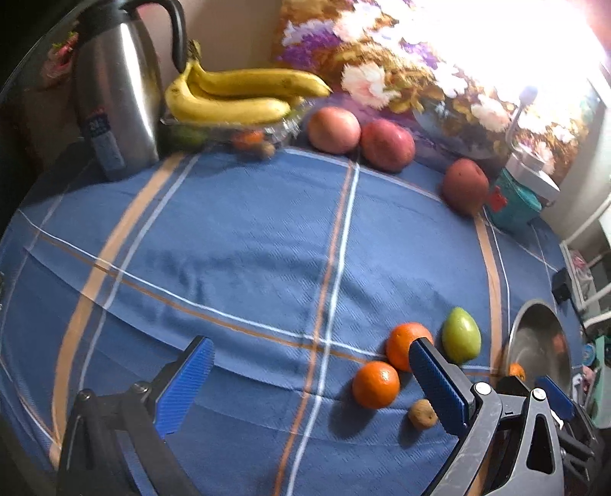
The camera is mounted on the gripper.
Question: What's the as-the-crow-flies distance from pixel [234, 76] to pixel [264, 137]? In centimetres, please. Round it. Tell me briefly.
Answer: The Euclidean distance from pixel [234, 76] to pixel [264, 137] measures 10 cm.

Question: I'm trying to figure out how much farther back pixel [482, 198] is than pixel [133, 271]. Any idea? In centimetres, please. Round it. Use a full sentence.
Answer: Seen from the camera, pixel [482, 198] lies further off than pixel [133, 271] by about 8 cm.

Question: depth of pixel [227, 105]
In centimetres, please. Round it. Tell me briefly.
Answer: The scene depth at pixel [227, 105] is 21 cm.

Question: Along the viewing direction, how far away is pixel [451, 203]? In centimetres, please. Round it. Tell me briefly.
Answer: The image puts pixel [451, 203] at a depth of 28 cm.

Question: In the actual world, pixel [130, 206] is how far from pixel [482, 198]? In centimetres, please. Round it. Tell me briefly.
Answer: Between pixel [130, 206] and pixel [482, 198], the distance is 45 cm.

